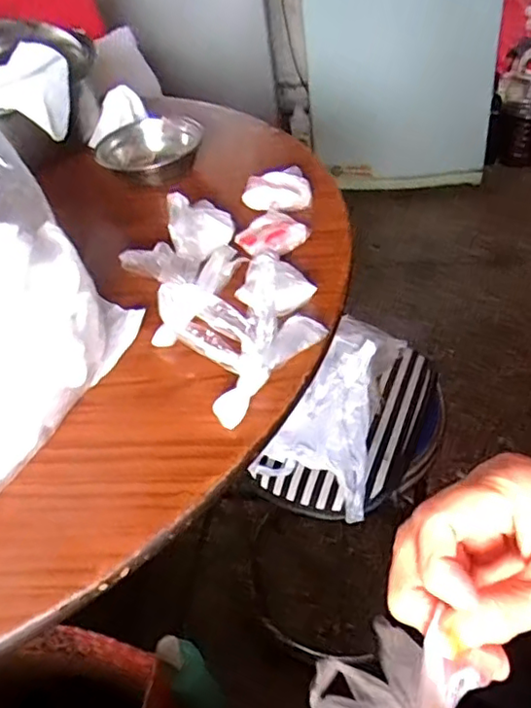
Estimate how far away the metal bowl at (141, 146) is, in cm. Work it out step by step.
Edge pixels: (94, 148), (199, 148)
Actual span ≈ 12.6 cm
Apparent span = 199 - 94 = 105 px
Focal length ≈ 610 px
Depth = focal length * actual span / apparent span = 610 * 12.6 / 105 = 73.2 cm
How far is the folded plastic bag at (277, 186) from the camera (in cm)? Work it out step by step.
Edge pixels: (242, 200), (310, 185)
Actual span ≈ 7.5 cm
Apparent span = sqrt((310 - 242)^2 + (200 - 185)^2) = 70 px
Depth = focal length * actual span / apparent span = 610 * 7.5 / 70 = 65.4 cm
